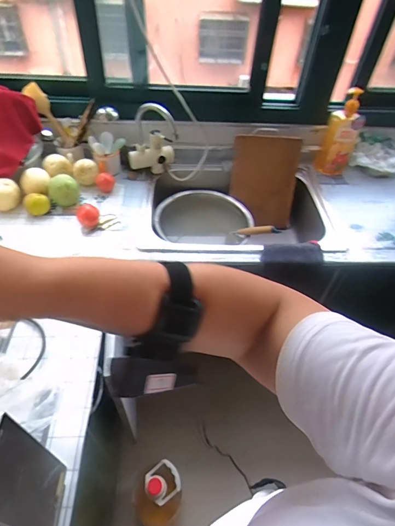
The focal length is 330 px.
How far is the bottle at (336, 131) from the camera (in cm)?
116.3
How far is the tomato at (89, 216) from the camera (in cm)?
96.4
